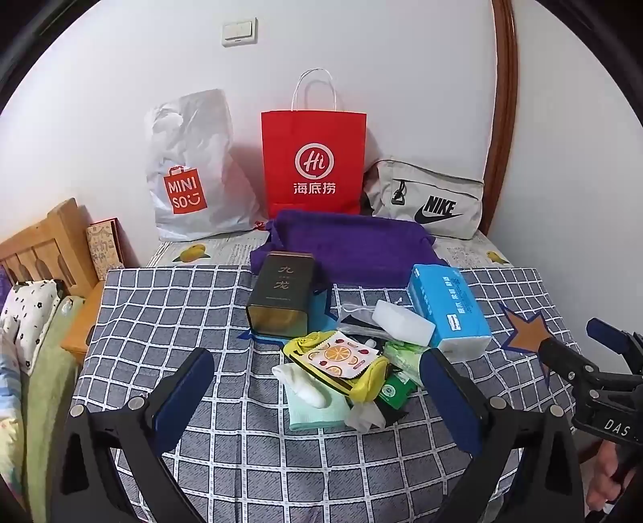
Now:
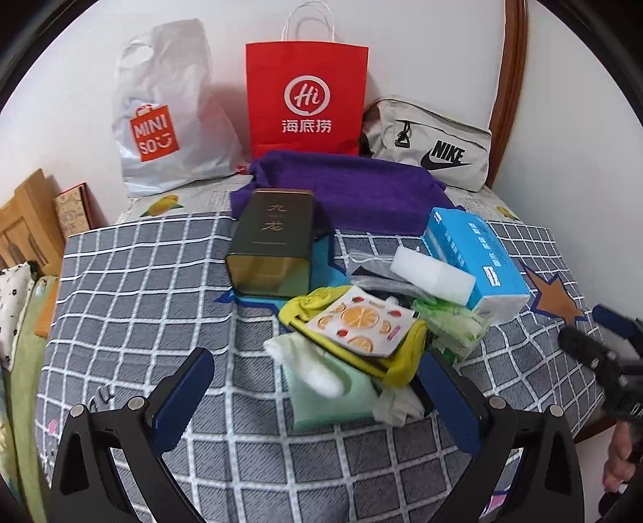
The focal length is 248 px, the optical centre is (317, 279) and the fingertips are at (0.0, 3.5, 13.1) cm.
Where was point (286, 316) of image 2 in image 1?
[287, 351]
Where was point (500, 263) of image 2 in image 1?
[464, 311]
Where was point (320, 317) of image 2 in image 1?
[310, 352]
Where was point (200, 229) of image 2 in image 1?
[225, 280]
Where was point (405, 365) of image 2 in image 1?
[364, 387]
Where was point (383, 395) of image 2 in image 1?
[353, 409]
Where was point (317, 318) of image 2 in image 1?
[308, 353]
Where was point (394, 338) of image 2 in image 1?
[358, 368]
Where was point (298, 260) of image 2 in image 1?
[299, 312]
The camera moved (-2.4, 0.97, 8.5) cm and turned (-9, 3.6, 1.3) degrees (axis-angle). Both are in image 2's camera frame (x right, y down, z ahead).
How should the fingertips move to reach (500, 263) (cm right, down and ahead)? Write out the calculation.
In image 1: (464, 311)
Lens distortion: too large to triangulate
Estimated depth ≈ 22.5 cm
Right of the camera ≈ 20.8 cm
Down from the camera ≈ -1.8 cm
Offset = (right, down, depth) − fingertips = (20.8, -1.8, 22.5) − (0.0, 3.5, 13.1) = (20.8, -5.3, 9.4) cm
Is that point where the fingertips would close? no
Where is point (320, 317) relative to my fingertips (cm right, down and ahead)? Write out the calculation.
In image 1: (310, 352)
Lens distortion: small
Without the rotation = (310, 352) rotated by (9, -3.6, -1.3) degrees = (296, 312)
Shift in x = 296 − 320 = -24 px
Pixels from centre = 296 − 317 = -21 px
Depth = (focal length × move right − pixels from centre × move ahead) ÷ shift = (248 × (-2.4) − (-21) × 8.5) ÷ (-24) = (-595.2 − (-178.5)) ÷ (-24) = -416.7 ÷ (-24) = 17.4 cm
Right of the camera = (x − centre x) × depth ÷ focal length = (320 − 317) × 17.4 ÷ 248 = 0.2 cm
Down from the camera = (y − centre y) × depth ÷ focal length = (317 − 279) × 17.4 ÷ 248 = 2.7 cm
Offset = (right, down, depth) − fingertips = (0.2, 2.7, 17.4) − (0.0, 3.5, 13.1) = (0.2, -0.8, 4.3) cm
Is that point where the fingertips would close? no
